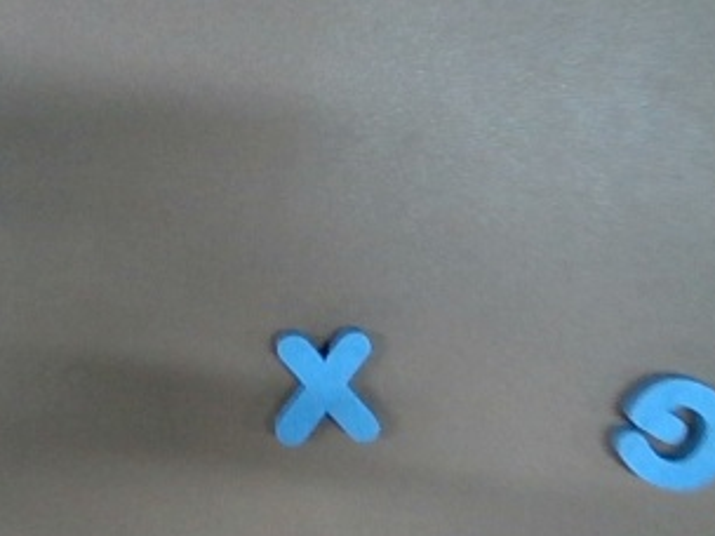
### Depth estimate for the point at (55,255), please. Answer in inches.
Roughly 9.9 inches from the viewpoint.

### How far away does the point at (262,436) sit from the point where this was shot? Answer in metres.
Depth: 0.264 metres.

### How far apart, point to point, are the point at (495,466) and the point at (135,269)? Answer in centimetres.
Around 11.8 centimetres.

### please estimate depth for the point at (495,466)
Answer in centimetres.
It's 26.9 centimetres away.

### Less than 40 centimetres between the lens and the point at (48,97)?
Yes

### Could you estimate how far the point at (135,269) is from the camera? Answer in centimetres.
25.4 centimetres or so.

